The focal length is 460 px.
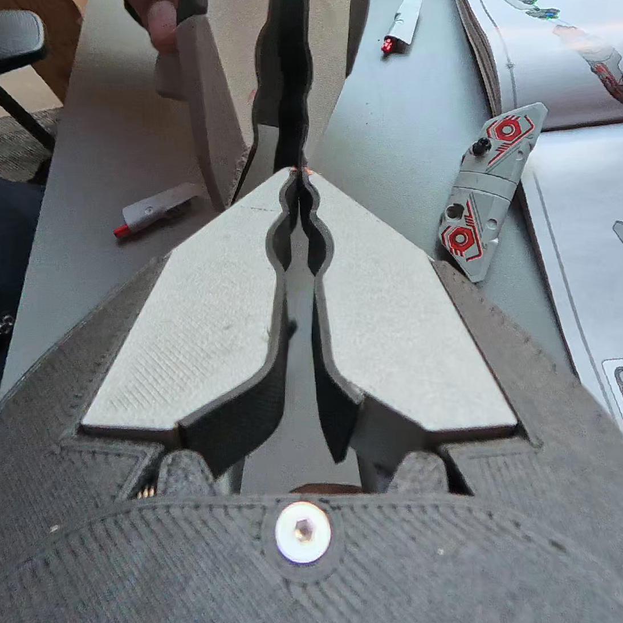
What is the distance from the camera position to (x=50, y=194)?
231mm

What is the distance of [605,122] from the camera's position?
209 millimetres

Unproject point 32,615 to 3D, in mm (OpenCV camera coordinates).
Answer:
(-27, 28, 50)

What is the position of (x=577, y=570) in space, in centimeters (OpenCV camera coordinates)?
(2.7, 2.5, 5.5)

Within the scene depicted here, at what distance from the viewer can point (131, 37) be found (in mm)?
259

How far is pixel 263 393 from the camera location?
75 mm

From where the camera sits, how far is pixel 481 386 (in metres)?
0.075

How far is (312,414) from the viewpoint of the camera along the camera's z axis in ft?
0.623

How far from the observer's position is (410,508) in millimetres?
58

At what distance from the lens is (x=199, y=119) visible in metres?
0.143

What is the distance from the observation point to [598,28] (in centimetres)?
20.0
